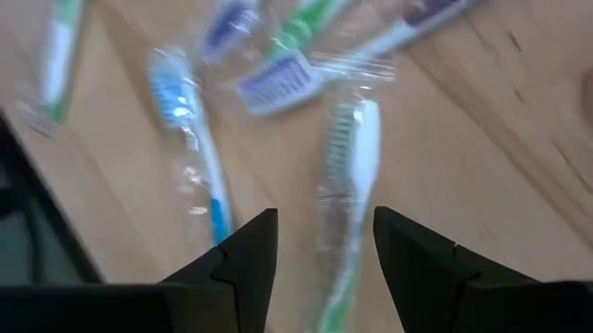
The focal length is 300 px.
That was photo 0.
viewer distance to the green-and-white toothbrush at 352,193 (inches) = 4.6
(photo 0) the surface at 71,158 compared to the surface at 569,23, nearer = surface at 569,23
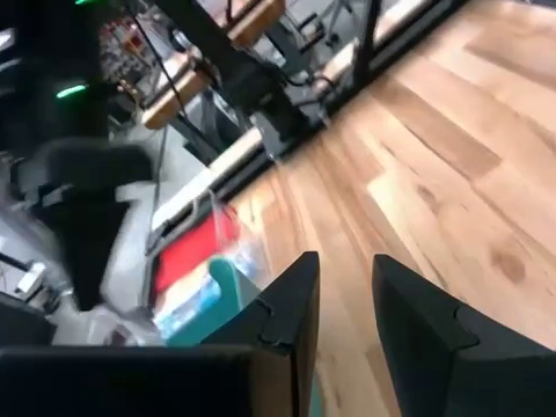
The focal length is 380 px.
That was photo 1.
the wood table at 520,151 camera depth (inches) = 14.1
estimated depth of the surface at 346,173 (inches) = 20.9
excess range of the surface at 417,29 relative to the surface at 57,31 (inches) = 14.2
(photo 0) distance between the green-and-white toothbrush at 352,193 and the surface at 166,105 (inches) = 3.6
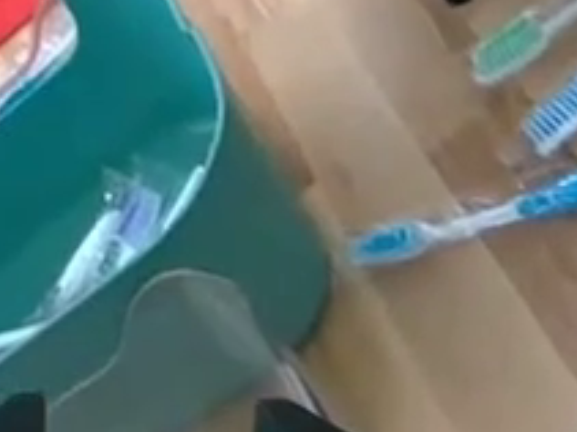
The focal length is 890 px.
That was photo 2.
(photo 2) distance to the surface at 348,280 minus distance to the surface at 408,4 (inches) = -2.5
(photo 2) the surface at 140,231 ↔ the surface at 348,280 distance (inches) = 4.3
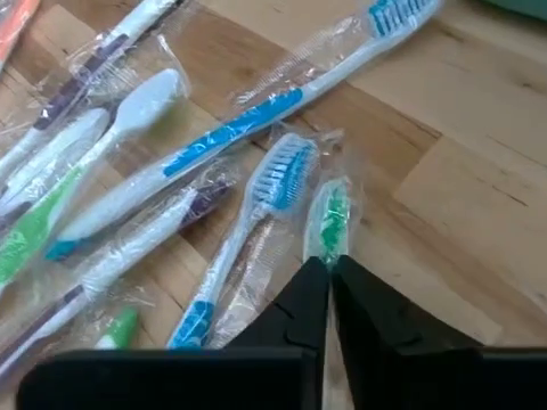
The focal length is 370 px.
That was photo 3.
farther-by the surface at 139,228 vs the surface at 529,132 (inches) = 1.0
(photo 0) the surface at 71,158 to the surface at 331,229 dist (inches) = 6.7
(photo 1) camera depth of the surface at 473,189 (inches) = 14.6
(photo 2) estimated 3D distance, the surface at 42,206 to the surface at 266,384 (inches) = 7.0
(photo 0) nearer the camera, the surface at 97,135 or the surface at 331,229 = surface at 331,229
